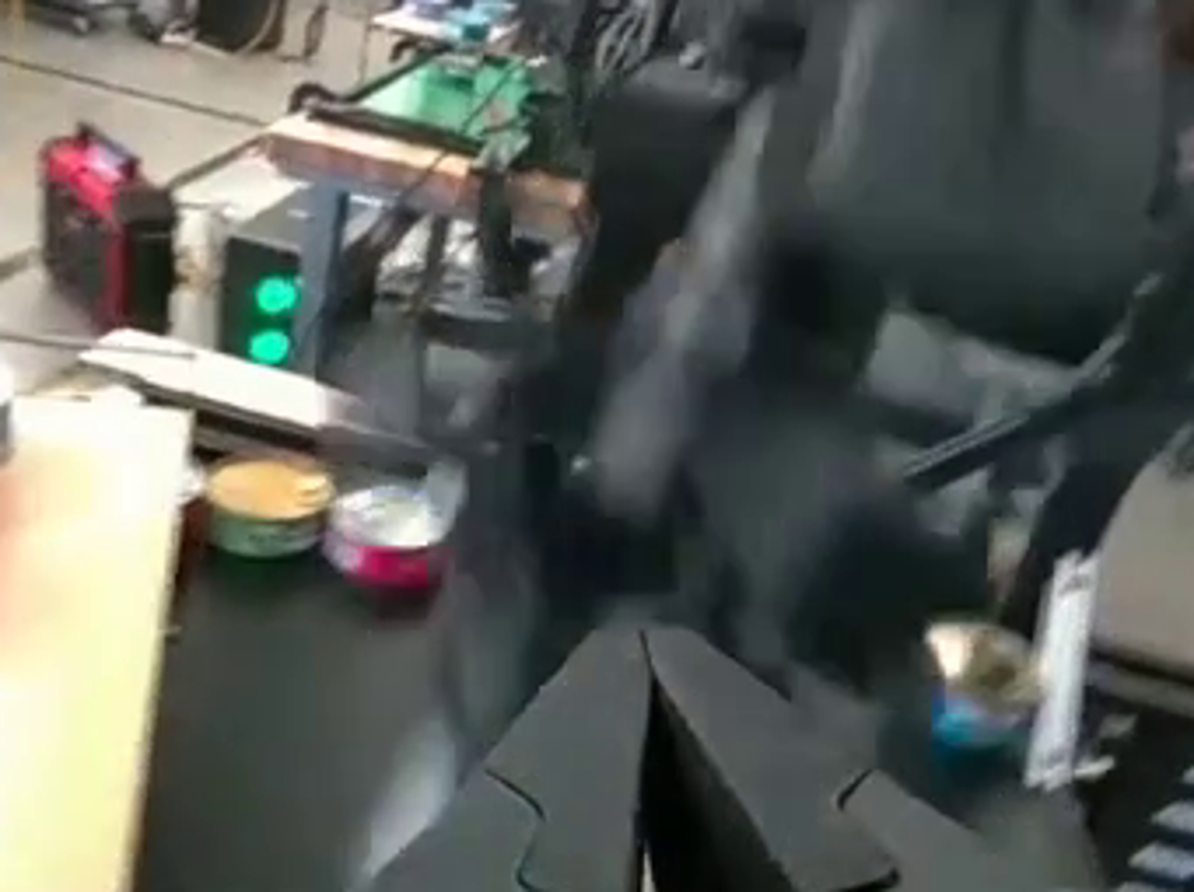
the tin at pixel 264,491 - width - 3.2 inches
